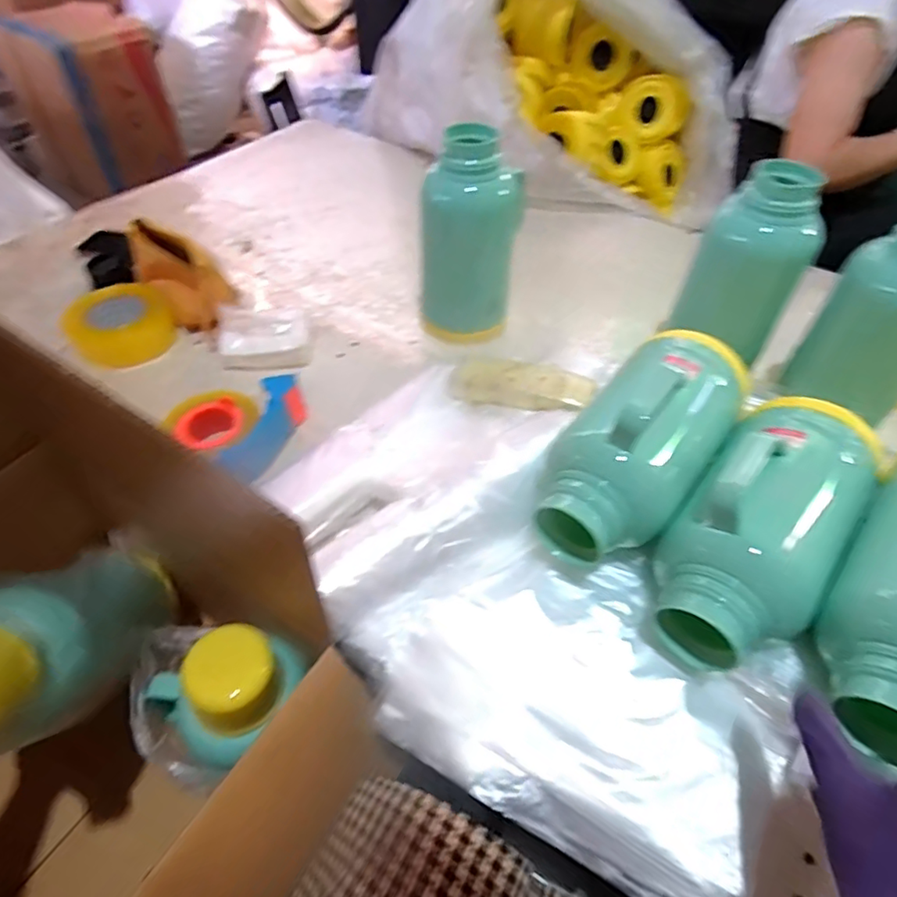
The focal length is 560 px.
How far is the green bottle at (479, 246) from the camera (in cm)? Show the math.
Edges: (472, 123), (472, 344)
Real span ≈ 30.4 cm
Span in pixels = 344 − 123 = 221 px
Depth = focal length × real span ÷ span in pixels = 560 × 30.4 ÷ 221 = 77.0 cm
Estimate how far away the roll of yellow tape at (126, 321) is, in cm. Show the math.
Edges: (60, 325), (176, 325)
Real span ≈ 17.6 cm
Span in pixels = 176 − 60 = 116 px
Depth = focal length × real span ÷ span in pixels = 560 × 17.6 ÷ 116 = 85.0 cm
